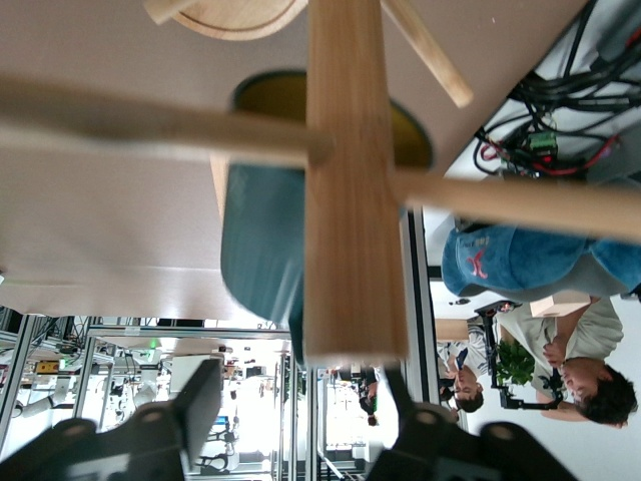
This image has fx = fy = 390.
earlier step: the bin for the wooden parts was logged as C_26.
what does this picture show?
a close-up of wooden bars in front of a gripper at a brown table, with people and metal frames in a busy workspace behind.
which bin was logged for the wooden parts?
C_26
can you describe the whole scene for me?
the view looks upside down, with a wooden piece made of crossing bars right in front of the camera and a dark green rounded object behind it on a brown surface. black gripper parts show at the bottom edge. in the background there are metal frames, a tangle of cables and a few people in a bright room.
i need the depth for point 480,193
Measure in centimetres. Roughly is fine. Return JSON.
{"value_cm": 9}
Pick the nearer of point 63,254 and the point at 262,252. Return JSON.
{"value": "point at 262,252"}
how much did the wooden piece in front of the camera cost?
can't tell that from the photo
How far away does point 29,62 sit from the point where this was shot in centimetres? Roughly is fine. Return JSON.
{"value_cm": 37}
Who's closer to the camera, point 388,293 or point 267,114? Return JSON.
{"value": "point 388,293"}
